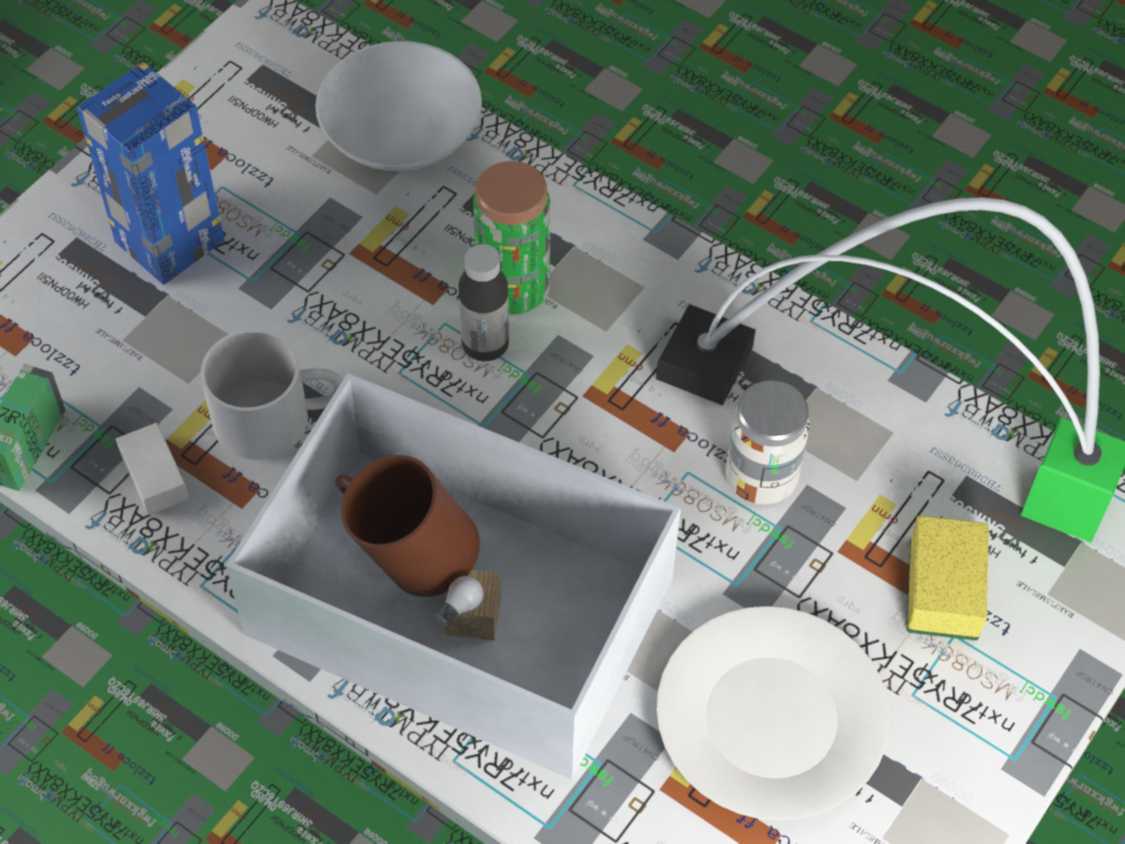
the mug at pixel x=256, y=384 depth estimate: 186 cm
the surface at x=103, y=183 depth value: 186 cm
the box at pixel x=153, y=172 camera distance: 180 cm
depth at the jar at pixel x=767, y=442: 171 cm
